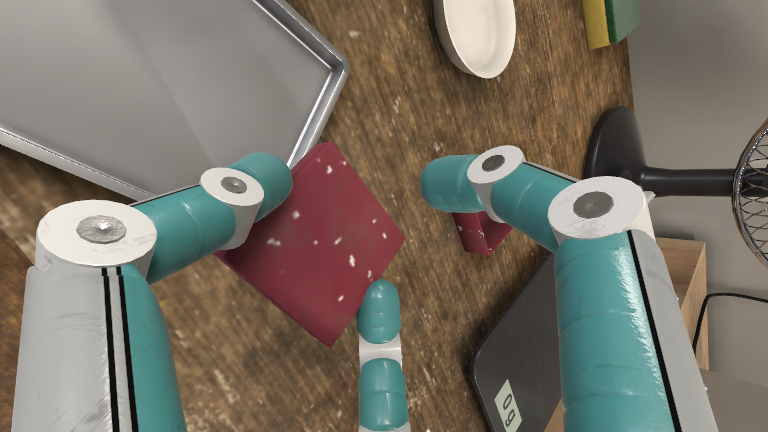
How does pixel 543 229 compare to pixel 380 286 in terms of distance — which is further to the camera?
pixel 380 286

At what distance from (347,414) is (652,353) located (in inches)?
8.93

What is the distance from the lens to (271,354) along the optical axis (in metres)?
0.203

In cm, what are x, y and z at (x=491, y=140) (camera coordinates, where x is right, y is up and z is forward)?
(9.5, 6.7, 32.7)

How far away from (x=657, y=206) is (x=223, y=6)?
0.825 m

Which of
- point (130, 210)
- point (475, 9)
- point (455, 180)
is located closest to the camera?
point (130, 210)

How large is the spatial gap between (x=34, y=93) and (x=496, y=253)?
0.322 m

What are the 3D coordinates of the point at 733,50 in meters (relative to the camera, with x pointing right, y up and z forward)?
(0.508, 0.240, 0.539)

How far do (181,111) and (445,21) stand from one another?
0.174 meters

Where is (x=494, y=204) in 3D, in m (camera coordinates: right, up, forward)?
(0.030, 0.003, 0.099)

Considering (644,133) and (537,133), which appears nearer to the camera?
(537,133)

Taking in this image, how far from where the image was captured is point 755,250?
406mm

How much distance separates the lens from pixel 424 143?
27.1cm

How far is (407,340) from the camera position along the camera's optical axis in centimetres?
27.3

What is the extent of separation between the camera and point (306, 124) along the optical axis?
20.6 cm

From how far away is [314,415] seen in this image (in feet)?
0.736

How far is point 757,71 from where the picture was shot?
53.4 centimetres

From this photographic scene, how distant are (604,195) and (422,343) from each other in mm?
234

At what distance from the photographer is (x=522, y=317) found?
1.142 feet

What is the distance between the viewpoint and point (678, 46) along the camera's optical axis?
578 millimetres

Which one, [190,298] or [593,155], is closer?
[190,298]

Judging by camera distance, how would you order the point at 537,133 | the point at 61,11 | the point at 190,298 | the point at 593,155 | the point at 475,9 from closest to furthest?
the point at 61,11
the point at 190,298
the point at 475,9
the point at 537,133
the point at 593,155

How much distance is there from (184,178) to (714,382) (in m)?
0.802
